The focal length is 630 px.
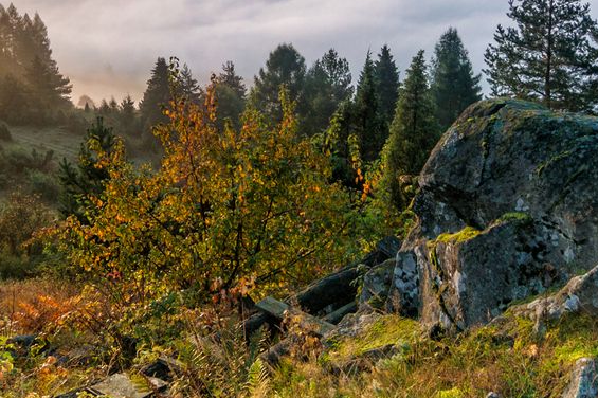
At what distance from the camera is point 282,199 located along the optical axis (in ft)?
45.5

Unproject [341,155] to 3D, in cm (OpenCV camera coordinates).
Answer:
(216, -237, 3274)

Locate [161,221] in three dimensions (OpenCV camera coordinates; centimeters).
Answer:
(-300, 46, 1367)

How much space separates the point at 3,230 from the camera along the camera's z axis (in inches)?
1203

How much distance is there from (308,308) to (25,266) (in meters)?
19.1

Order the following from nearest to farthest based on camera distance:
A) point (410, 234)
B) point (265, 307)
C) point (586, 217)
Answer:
point (586, 217), point (410, 234), point (265, 307)

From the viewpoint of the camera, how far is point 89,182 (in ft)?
81.8

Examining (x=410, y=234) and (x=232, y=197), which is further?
(x=232, y=197)

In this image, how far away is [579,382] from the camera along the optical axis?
16.9ft

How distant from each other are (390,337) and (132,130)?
234 ft

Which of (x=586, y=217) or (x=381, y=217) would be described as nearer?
(x=586, y=217)

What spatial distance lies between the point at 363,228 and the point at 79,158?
10.6 meters

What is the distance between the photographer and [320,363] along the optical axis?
753cm

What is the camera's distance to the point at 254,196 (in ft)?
45.2

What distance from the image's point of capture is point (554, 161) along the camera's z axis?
25.8 ft

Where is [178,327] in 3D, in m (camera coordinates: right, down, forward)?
(-1.88, 1.95, 9.93)

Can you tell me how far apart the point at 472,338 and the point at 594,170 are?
2512mm

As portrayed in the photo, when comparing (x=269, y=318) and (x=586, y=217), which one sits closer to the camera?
(x=586, y=217)

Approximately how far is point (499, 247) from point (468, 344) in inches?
61.3

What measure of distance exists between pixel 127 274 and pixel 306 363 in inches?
278

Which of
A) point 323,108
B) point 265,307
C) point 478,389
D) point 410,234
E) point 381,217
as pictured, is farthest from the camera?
point 323,108

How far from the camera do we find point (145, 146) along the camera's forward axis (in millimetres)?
70138

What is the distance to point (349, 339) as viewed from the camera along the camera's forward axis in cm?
874
